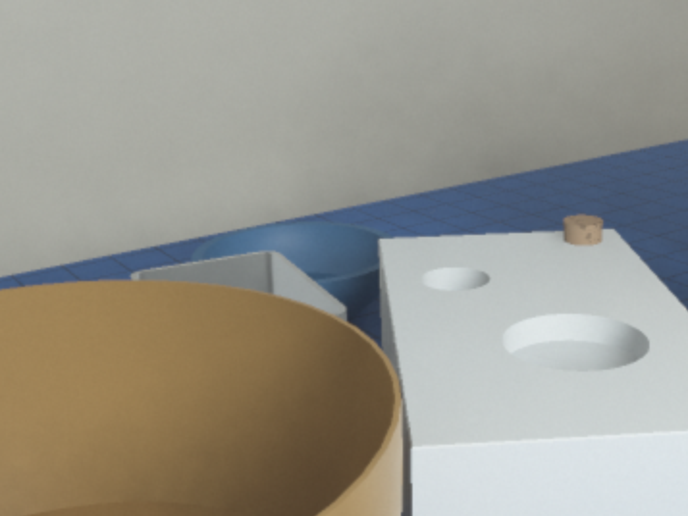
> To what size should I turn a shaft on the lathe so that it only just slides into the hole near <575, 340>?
0.04 metres
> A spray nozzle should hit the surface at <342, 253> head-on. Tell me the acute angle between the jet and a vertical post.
59°
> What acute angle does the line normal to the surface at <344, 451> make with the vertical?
84°
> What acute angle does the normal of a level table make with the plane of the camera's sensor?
18°
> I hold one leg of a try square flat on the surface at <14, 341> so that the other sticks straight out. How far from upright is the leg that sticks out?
89°
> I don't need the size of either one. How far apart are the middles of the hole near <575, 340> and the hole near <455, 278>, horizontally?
0.07 metres
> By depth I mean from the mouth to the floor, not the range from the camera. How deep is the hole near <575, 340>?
0.01 metres
